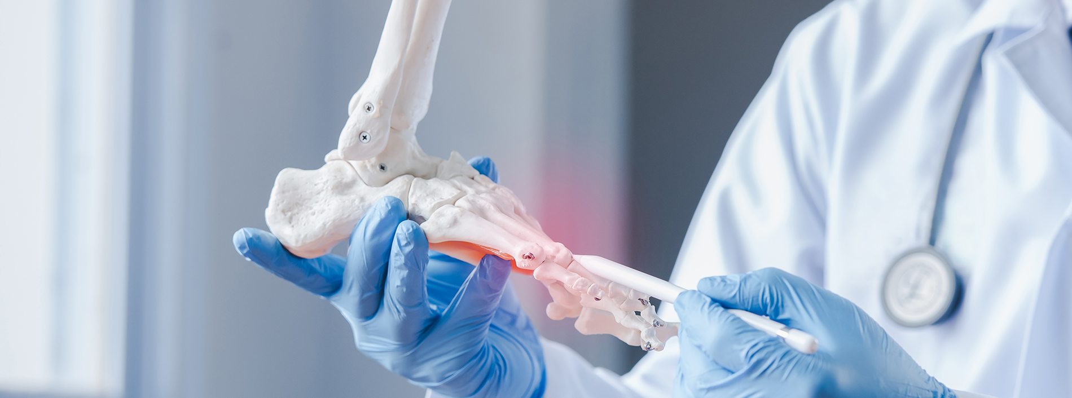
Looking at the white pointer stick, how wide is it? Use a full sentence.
The white pointer stick has a width of 0.3 in.

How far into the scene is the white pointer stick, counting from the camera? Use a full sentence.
The white pointer stick has a depth from the camera of 14.9 in.

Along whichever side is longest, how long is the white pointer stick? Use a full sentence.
The maximum extent of the white pointer stick is roughly 5.0 in.

